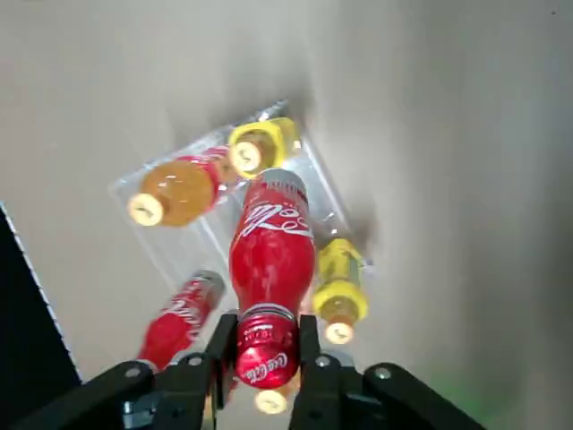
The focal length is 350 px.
how far the cola near (269, 254) from the spot at (14, 188)
No need to be exact.
70 centimetres
i need the depth for the spot at (235, 338)
No need to be exact.
14 centimetres
Which is closer to where the photo was taken from, the cola near (269, 254) or the spot at (414, 248)?
The cola near (269, 254)
In terms of distance from the camera, does the spot at (14, 188) exceed the spot at (208, 399)?
Yes
